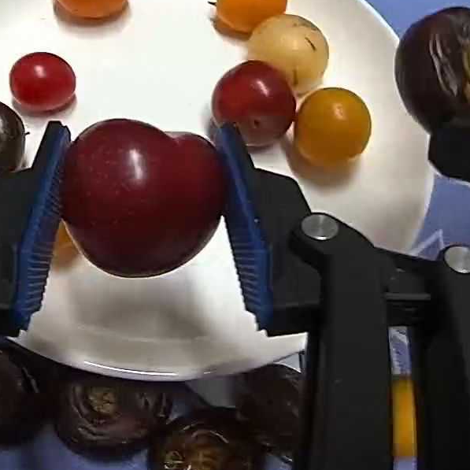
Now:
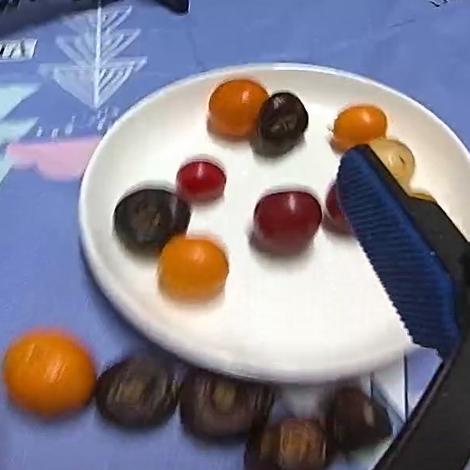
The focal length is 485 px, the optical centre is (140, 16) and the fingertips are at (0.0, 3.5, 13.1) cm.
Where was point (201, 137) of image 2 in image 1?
[43, 21]
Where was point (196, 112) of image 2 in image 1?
out of view
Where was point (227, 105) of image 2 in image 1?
out of view
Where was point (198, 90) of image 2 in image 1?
out of view
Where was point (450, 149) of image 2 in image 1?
[372, 28]
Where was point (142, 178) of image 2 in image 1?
out of view
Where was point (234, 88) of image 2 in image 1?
out of view
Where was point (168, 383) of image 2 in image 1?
[25, 379]
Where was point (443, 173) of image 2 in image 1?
[366, 58]
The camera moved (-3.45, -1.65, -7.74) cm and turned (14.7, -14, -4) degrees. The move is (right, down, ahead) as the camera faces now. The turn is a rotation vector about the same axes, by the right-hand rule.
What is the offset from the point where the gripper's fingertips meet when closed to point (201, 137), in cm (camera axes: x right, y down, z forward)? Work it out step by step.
In image 1: (43, 21)
Lens distortion: small
Corrected for the turn = (43, 21) rotated by (-14.7, 14, 4) degrees = (158, 145)
Disparity in x = 158 − 201 = -43 px
Pixels from centre = 158 − 140 = 18 px
Depth = (focal length × move right − pixels from centre × move ahead) / disparity = (485 × (-3.45) − 18 × (-7.74)) / (-43) = (-1673.25 − (-139.32)) / (-43) = -1533.93 / (-43) = 35.7 cm
Right of the camera ≈ 4.6 cm
Down from the camera ≈ 9.2 cm
Offset = (right, down, depth) − fingertips = (4.6, 9.2, 35.7) − (0.0, 3.5, 13.1) = (4.6, 5.7, 22.6) cm
Would the fingertips close on that exact spot? no
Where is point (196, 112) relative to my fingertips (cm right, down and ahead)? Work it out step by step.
In image 1: out of view, so can't triangulate
Depth ≈ 36.4 cm
Right of the camera = (x − centre x) × depth / focal length = (196 − 140) × 36.4 / 485 = 4.2 cm
Down from the camera = (y − centre y) × depth / focal length = (112 − 16) × 36.4 / 485 = 7.2 cm
Offset = (right, down, depth) − fingertips = (4.2, 7.2, 36.4) − (0.0, 3.5, 13.1) = (4.2, 3.7, 23.3) cm
Would the fingertips close on that exact spot? no
